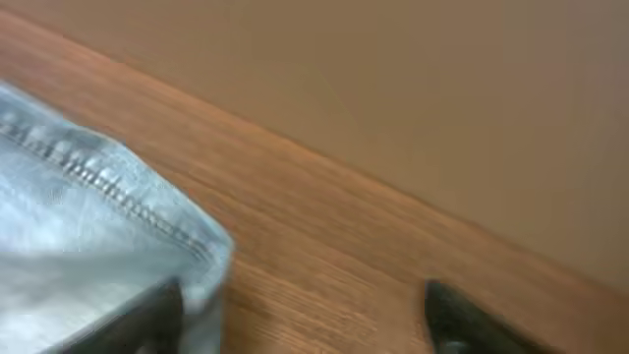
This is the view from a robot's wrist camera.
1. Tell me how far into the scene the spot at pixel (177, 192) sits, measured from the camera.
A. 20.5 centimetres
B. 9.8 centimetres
A
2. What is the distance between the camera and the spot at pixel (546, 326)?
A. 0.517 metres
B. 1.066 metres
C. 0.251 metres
C
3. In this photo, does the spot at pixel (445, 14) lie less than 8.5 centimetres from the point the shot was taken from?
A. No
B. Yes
A
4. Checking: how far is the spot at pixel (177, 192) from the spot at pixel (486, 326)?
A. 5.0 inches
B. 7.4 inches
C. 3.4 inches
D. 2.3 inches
B
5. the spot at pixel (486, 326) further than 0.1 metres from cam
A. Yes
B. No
B
